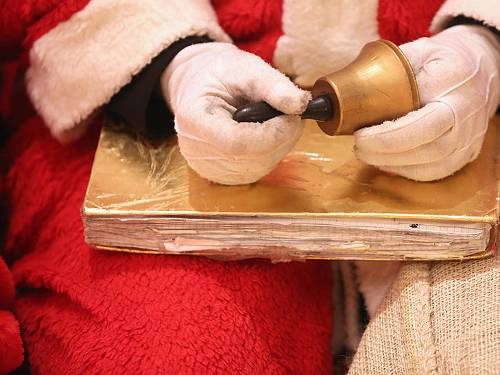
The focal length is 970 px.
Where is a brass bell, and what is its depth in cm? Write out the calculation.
Pixel: (355, 92)
Opposite edges: (236, 120), (414, 76)
Size in pixels = √((414 − 236)² + (120 − 76)²) = 183 px
Actual size ≈ 12.9 cm
Depth = focal length × actual size ÷ size in pixels = 970 × 12.9 ÷ 183 = 68.4 cm
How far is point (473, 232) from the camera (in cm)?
69.2
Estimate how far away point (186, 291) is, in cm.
71.2
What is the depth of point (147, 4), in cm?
77.8
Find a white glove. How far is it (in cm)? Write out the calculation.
Pixel: (445, 105)
Opposite edges: (394, 172), (494, 35)
Size in pixels = √((494 − 394)² + (172 − 35)²) = 170 px
Actual size ≈ 12.5 cm
Depth = focal length × actual size ÷ size in pixels = 970 × 12.5 ÷ 170 = 71.3 cm
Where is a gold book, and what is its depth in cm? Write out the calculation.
Pixel: (291, 206)
Opposite edges: (85, 199), (496, 209)
Size in pixels = √((496 − 85)² + (209 − 199)²) = 411 px
Actual size ≈ 30.4 cm
Depth = focal length × actual size ÷ size in pixels = 970 × 30.4 ÷ 411 = 71.7 cm
